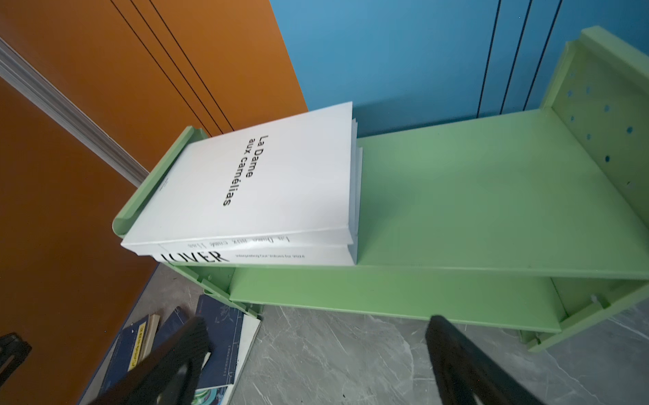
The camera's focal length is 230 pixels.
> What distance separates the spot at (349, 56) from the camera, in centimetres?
About 40.0 centimetres from the camera.
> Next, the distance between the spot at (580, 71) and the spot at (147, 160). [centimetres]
The distance is about 92.5 centimetres.
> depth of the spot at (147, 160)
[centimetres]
It's about 69.3 centimetres away.
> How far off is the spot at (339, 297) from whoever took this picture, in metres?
Estimated at 0.376 metres.
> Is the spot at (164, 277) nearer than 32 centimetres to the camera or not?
no
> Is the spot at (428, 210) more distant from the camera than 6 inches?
yes
